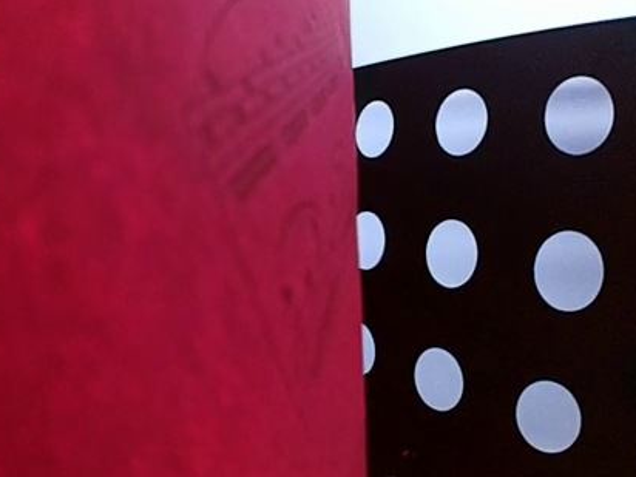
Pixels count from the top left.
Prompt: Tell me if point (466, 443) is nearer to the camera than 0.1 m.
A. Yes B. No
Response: B.

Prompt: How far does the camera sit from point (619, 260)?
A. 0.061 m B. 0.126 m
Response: B.

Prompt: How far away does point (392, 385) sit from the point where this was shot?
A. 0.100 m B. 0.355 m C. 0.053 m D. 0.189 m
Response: D.

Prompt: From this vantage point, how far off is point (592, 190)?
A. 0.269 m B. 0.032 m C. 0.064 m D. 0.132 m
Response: D.

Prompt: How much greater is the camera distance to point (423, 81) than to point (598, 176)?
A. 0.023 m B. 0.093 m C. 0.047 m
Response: C.

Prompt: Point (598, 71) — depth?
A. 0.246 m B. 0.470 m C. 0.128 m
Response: C.

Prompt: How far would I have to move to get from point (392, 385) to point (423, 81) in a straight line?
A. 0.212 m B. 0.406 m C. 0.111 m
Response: C.

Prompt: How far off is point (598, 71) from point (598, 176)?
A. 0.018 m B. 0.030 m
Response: B.

